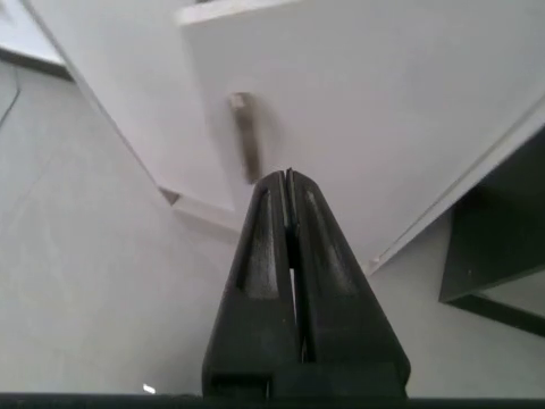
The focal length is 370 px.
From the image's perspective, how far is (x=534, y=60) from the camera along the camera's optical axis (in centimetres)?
26.3

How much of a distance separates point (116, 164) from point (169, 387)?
59.8 centimetres

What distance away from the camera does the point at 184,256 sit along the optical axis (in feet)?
3.07

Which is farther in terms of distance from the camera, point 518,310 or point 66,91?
point 66,91

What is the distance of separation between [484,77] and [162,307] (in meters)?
0.83

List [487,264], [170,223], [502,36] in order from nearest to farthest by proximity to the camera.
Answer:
[502,36], [487,264], [170,223]

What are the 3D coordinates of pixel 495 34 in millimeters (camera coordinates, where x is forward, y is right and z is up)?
(255, 149, 114)

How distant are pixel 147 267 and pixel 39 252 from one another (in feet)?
0.99

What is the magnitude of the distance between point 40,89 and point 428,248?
121.2 cm

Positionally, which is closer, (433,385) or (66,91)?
(433,385)

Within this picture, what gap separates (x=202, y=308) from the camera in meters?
0.90

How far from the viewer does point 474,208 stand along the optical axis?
0.80 meters

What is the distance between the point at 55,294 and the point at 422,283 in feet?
2.96

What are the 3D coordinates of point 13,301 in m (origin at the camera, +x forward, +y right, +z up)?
(0.935, -0.664, -0.248)

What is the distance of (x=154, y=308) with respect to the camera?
90.6cm

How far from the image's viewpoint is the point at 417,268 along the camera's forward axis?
0.89m

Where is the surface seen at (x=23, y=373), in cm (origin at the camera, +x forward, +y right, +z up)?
(88.3, -60.2, -40.7)

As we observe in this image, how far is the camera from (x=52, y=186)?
1024 mm

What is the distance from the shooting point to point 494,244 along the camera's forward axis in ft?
2.22

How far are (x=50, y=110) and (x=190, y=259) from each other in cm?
65.5

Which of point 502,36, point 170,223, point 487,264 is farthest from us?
point 170,223

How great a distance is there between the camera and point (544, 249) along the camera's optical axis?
21.23 inches

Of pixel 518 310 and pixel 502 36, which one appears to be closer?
pixel 502 36
